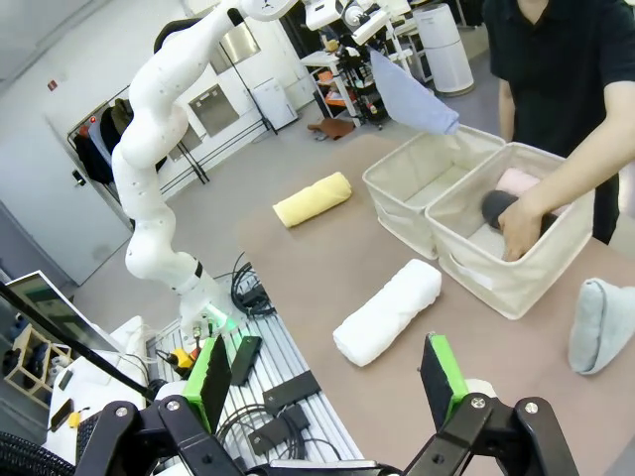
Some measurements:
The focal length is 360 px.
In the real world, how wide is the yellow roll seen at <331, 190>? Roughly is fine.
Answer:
8 cm
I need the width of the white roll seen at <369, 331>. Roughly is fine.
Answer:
8 cm
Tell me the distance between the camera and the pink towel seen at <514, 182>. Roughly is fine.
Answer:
67 cm
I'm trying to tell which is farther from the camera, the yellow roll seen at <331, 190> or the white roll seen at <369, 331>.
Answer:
the yellow roll
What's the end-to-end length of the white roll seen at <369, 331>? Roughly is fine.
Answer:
22 cm
